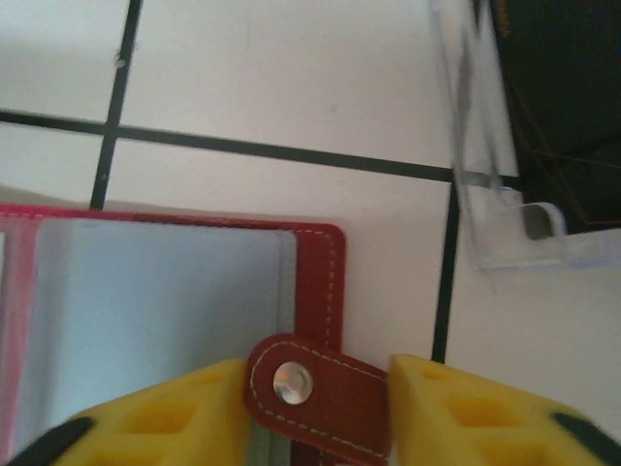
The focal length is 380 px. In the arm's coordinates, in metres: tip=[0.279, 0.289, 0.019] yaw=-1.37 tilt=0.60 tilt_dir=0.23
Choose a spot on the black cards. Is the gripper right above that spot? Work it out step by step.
Black cards: pixel (563, 97)
Going straight down, the gripper lands at: (318, 378)
Error right in the picture ≈ 0.063 m
Error up in the picture ≈ 0.068 m
Picture right, in the arm's axes = (cos(yaw), sin(yaw)) = (cos(-1.37), sin(-1.37)) = (0.199, -0.980)
Picture up, in the arm's axes = (-sin(yaw), cos(yaw)) = (0.980, 0.199)
Move = error right × picture right + error up × picture up = 0.063 × (0.199, -0.980) + 0.068 × (0.980, 0.199) = (0.079, -0.048) m
Target = tip + move = (0.279, 0.289) + (0.079, -0.048) = (0.358, 0.241) m
Distance to move = √(0.079² + (-0.048)²) = 0.092 m
Lined up (within 0.02 m)? 0.092 ≥ 0.02, so no
